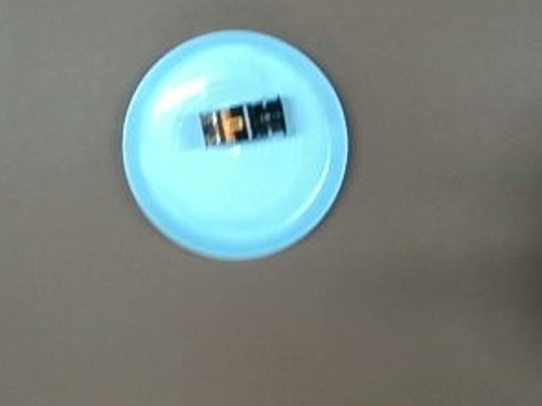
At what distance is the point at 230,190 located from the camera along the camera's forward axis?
598 mm

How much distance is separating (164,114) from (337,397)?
0.29 meters

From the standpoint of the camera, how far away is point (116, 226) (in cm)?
61.1

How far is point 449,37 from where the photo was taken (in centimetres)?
58.6

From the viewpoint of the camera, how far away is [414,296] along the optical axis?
2.007ft

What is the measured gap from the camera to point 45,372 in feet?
2.06

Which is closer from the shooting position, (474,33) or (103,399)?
(474,33)

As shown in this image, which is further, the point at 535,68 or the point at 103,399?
the point at 103,399

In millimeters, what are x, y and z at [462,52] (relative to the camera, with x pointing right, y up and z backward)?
(157, 124, -587)

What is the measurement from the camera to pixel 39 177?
0.61 meters

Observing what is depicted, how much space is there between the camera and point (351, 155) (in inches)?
23.59

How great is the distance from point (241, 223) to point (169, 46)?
15.8 centimetres

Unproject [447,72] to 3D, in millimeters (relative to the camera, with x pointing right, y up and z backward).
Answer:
(146, 108, -589)

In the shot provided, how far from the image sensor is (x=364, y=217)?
0.60 metres

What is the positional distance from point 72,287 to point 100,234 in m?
0.05

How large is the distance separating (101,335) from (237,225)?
0.510ft

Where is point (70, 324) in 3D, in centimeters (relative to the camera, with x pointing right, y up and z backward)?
(-17.5, -10.6, -62.1)

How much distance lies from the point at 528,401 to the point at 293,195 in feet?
0.91

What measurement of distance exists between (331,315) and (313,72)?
0.678ft

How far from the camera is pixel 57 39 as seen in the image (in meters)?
0.59
